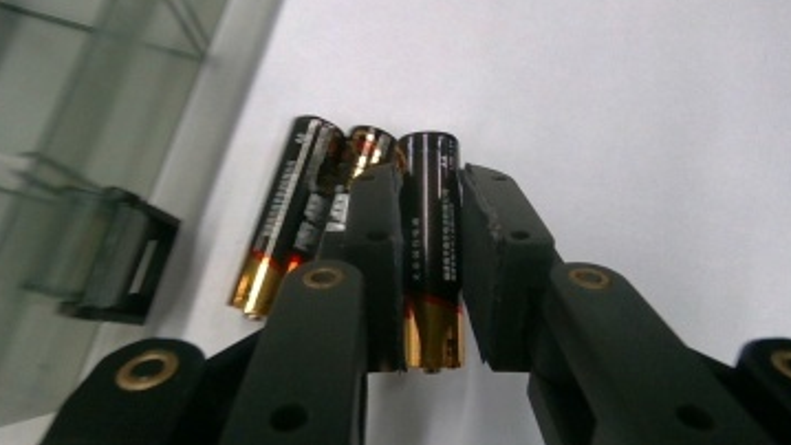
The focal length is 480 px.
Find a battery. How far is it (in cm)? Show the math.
Position in the image: (291, 221)
Edge pixels: (257, 317), (327, 122)
Size in pixels = √((327 − 257)² + (317 − 122)²) = 207 px
Actual size ≈ 4.9 cm
Depth = focal length × actual size ÷ size in pixels = 480 × 4.9 ÷ 207 = 11.4 cm
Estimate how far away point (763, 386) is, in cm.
6.1
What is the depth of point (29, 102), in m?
0.126
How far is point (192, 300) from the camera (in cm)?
11.9
